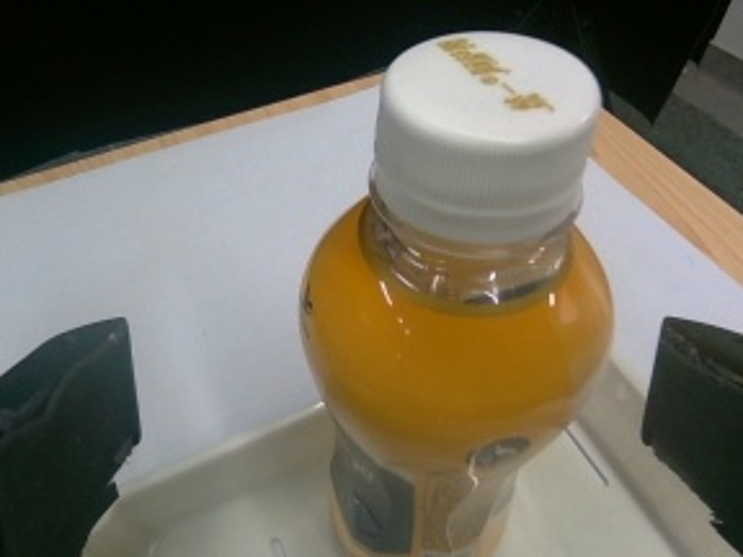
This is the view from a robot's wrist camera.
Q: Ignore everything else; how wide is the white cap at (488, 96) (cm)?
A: I'd estimate 2.8 centimeters.
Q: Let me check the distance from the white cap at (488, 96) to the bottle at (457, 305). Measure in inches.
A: Around 1.3 inches, point to point.
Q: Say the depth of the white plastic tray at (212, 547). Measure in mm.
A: Around 198 millimeters.
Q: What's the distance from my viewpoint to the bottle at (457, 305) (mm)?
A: The depth is 90 millimeters.
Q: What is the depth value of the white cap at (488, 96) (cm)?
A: Roughly 7.5 centimeters from the viewpoint.
